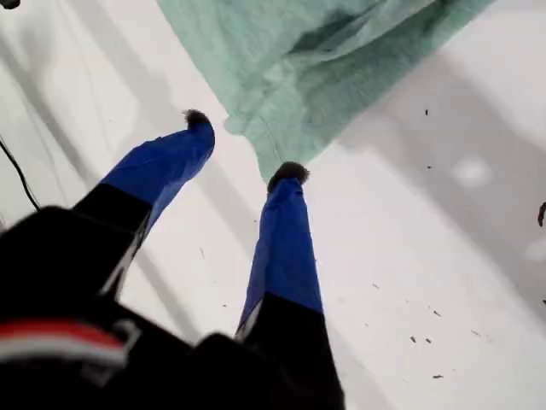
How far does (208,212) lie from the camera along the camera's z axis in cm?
31.2

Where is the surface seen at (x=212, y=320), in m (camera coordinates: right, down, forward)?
(-0.051, 0.102, 0.368)

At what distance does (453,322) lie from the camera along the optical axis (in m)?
0.218

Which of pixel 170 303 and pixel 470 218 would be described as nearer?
pixel 470 218

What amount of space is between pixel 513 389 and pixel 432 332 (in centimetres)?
4.4

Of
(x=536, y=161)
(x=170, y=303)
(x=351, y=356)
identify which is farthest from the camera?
(x=170, y=303)

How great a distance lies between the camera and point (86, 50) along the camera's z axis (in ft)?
1.050

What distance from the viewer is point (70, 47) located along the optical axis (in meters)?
0.329

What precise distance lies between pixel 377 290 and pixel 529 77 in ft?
0.432

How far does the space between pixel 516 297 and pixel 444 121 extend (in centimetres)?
8.8

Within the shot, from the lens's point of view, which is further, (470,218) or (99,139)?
(99,139)

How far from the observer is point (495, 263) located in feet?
0.649

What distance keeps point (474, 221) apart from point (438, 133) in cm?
4.5

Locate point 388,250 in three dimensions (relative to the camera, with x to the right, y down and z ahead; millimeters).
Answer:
(65, 25, 232)

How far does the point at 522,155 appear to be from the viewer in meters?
0.178

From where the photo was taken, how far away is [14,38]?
0.369 m

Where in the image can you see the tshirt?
[324, 60]

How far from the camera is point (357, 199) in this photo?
9.19 inches
